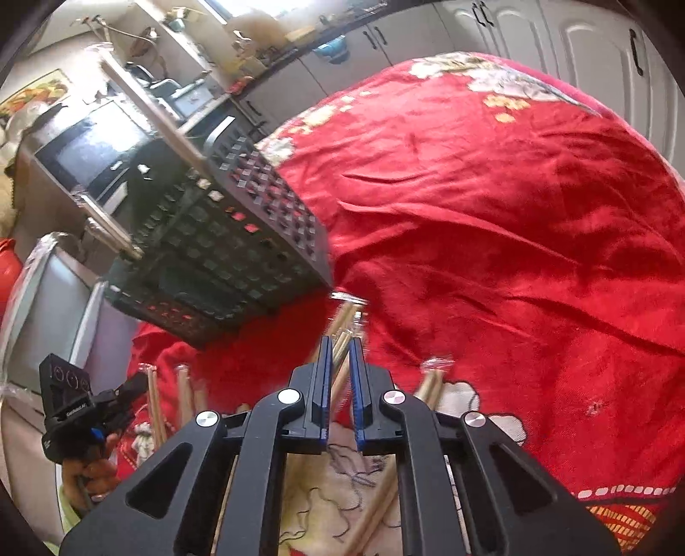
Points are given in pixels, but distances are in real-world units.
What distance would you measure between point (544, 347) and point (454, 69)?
394 millimetres

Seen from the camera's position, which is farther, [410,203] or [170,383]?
[170,383]

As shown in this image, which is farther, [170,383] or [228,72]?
[228,72]

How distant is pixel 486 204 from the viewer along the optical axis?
13.0cm

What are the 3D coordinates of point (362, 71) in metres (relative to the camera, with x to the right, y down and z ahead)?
(0.118, -1.123, 1.076)

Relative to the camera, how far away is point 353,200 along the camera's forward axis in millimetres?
205

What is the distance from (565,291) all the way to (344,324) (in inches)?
4.94

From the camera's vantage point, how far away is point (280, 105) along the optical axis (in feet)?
3.993

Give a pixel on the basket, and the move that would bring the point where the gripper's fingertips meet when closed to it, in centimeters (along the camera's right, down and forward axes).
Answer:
[240, 240], offset (-5.9, -6.0, 1.4)

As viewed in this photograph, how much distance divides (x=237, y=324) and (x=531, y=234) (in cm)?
22.7

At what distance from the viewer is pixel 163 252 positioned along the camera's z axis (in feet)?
0.451

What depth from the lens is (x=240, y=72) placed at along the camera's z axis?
131.4cm

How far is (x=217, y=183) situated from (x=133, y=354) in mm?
416

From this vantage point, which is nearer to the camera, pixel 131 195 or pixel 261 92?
pixel 131 195

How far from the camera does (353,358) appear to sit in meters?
0.101

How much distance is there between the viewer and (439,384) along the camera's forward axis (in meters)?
0.112

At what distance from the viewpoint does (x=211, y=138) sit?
0.114 metres

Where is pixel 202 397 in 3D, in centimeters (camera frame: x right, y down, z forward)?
(-12.2, 10.2, 19.2)
